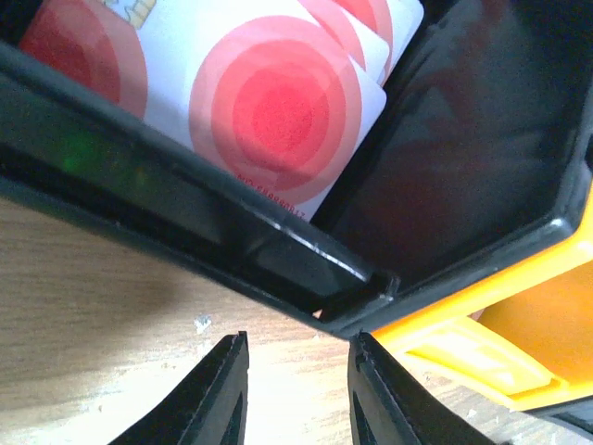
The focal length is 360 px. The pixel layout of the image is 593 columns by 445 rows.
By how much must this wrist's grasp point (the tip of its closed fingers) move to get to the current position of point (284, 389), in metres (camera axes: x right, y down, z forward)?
(-0.004, 0.025, 0.037)

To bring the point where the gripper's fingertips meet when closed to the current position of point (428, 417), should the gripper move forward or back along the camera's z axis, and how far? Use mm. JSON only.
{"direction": "back", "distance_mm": 40}

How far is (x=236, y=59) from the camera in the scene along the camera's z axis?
0.293 feet

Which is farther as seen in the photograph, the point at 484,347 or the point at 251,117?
the point at 484,347

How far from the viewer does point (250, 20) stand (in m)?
0.089

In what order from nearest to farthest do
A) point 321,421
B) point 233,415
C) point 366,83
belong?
1. point 233,415
2. point 366,83
3. point 321,421

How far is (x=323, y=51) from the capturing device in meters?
0.099

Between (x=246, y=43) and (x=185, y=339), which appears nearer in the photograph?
(x=246, y=43)

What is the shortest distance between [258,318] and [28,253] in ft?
0.225

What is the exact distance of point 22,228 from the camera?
8.7cm

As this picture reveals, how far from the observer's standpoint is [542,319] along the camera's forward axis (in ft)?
0.542

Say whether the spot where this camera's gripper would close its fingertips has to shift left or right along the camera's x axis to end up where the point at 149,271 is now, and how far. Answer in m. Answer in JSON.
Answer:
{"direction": "left", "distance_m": 0.042}

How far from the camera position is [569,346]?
15.3cm

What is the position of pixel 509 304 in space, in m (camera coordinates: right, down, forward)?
(0.106, 0.039, 0.178)

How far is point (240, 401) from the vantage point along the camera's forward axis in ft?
0.299

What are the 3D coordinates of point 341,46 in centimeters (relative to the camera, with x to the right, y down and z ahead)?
(1.3, -5.1, 10.2)

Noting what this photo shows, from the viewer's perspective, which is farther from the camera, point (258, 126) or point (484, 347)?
point (484, 347)

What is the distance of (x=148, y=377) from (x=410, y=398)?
7.8 centimetres

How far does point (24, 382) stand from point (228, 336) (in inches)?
2.04

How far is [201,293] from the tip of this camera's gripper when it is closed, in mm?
37

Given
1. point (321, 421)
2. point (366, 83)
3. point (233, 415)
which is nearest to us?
point (233, 415)

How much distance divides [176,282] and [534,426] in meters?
0.273

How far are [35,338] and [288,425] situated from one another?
89 millimetres

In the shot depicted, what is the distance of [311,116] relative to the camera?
10.0cm

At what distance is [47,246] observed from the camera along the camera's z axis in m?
0.090

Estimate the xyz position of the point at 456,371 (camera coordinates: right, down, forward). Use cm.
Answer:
(6.1, 5.5, 13.6)

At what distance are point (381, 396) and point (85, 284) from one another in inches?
3.08
